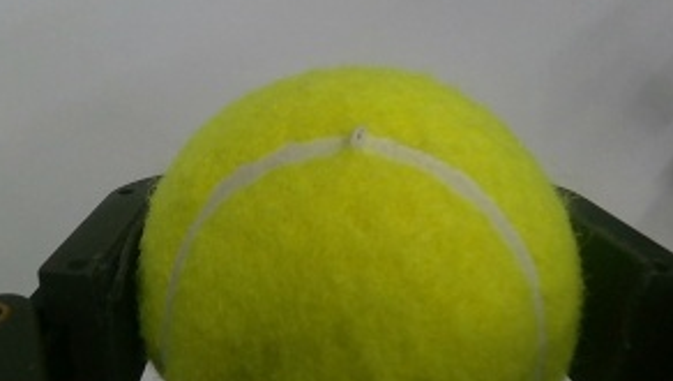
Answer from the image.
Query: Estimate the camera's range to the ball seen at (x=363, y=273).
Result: Along the camera's viewing axis, the ball seen at (x=363, y=273) is 60 mm out.
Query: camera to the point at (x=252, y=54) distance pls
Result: Measured from the camera, the point at (x=252, y=54) is 250 mm away.
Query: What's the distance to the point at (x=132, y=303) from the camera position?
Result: The point at (x=132, y=303) has a depth from the camera of 76 mm.
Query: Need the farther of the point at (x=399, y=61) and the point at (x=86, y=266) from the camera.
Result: From the camera's viewpoint, the farther of the point at (x=399, y=61) and the point at (x=86, y=266) is the point at (x=399, y=61).
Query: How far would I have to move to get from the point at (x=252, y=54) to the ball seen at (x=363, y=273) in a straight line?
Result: The real-world distance between the point at (x=252, y=54) and the ball seen at (x=363, y=273) is approximately 211 mm.
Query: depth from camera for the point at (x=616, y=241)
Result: The point at (x=616, y=241) is at a depth of 82 mm.
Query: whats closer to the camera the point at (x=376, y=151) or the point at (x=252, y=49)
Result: Comparing how far the point at (x=376, y=151) and the point at (x=252, y=49) are from the camera, the nearer is the point at (x=376, y=151).
